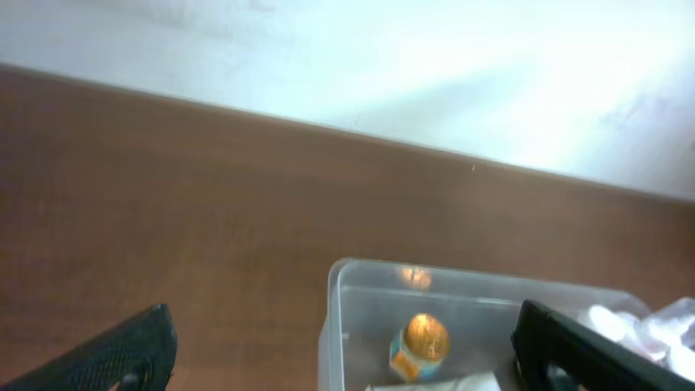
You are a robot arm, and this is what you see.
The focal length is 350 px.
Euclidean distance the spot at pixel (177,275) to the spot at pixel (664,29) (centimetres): 78.4
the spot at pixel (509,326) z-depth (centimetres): 36.6
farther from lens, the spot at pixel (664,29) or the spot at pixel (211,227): spot at pixel (664,29)
